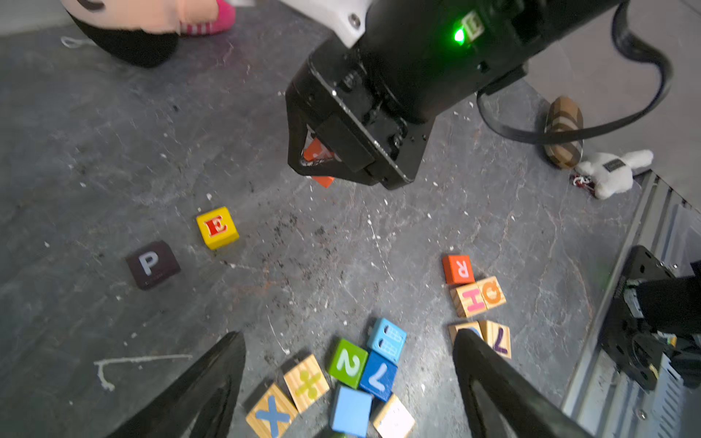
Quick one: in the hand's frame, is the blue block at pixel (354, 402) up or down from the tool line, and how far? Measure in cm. 14.9 cm down.
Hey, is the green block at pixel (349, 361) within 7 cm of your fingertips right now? No
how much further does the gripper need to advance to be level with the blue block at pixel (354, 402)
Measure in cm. Roughly 5.7 cm.
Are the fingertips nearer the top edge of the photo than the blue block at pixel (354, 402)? Yes.
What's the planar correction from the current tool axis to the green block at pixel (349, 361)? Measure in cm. 0.1 cm to the left; 13.0 cm down.
